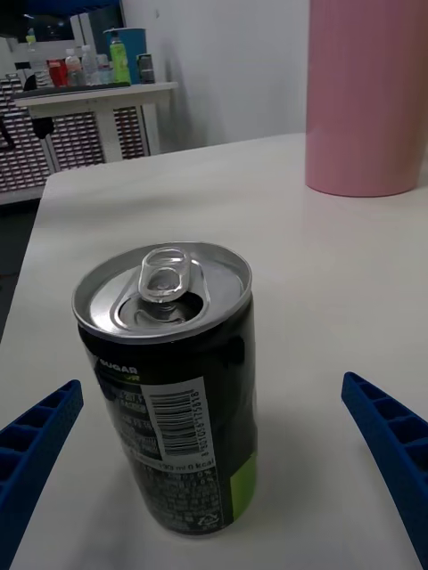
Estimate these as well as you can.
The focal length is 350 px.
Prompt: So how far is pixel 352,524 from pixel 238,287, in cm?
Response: Just about 10.8 centimeters.

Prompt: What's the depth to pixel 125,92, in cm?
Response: I'd say 127.6 centimeters.

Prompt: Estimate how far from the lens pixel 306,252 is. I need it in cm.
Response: It's roughly 32.4 centimeters from the lens.

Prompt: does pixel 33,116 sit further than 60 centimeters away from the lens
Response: yes

